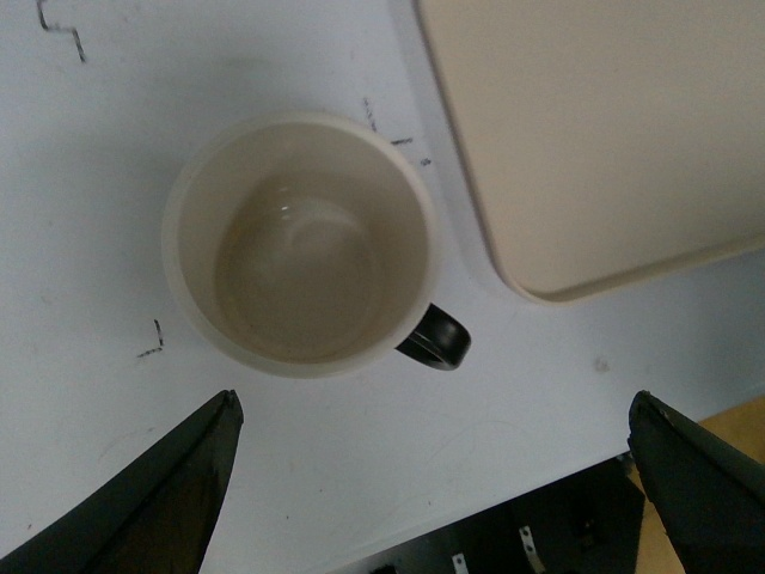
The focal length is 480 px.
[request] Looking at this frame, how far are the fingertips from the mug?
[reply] Approximately 164 millimetres.
